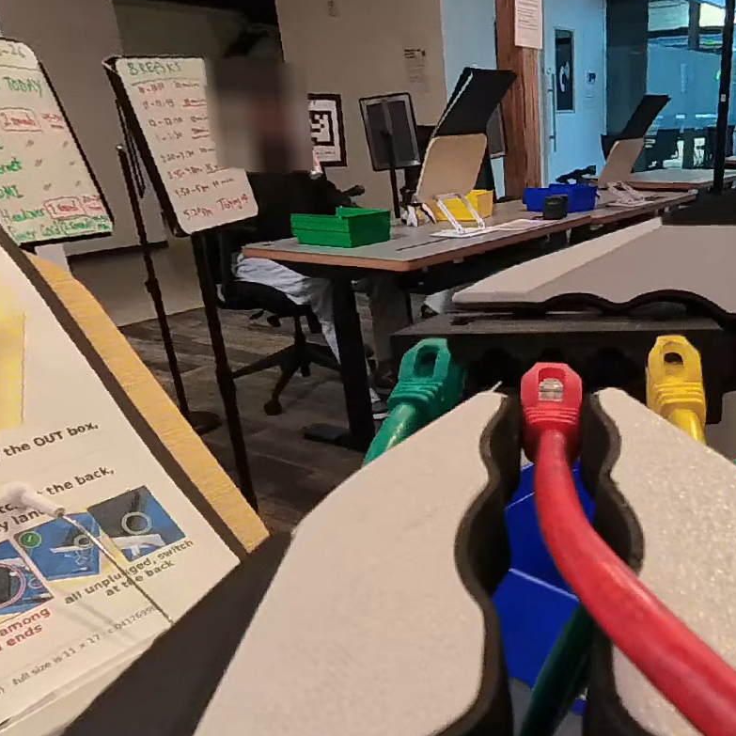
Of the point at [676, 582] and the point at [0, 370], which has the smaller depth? The point at [676, 582]
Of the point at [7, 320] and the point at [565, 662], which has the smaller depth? The point at [565, 662]
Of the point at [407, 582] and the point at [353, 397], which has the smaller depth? The point at [407, 582]
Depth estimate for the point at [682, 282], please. 20.0 cm
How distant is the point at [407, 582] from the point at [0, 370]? 33.8 cm
